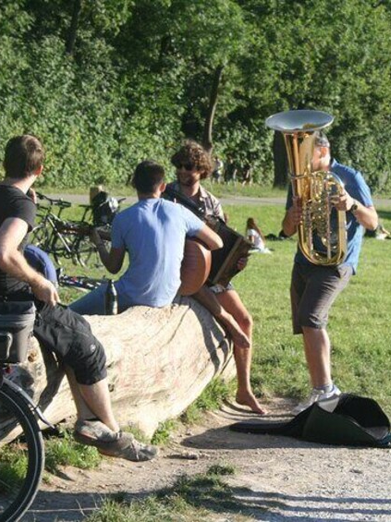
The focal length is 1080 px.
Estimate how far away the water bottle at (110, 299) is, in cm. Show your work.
Opposite edges: (111, 279), (111, 315)
Physical size: about 23.3 cm
Size in pixels = 315 - 279 = 36 px
Depth = focal length * physical size / size in pixels = 1080 * 23.3 / 36 = 699.0 cm
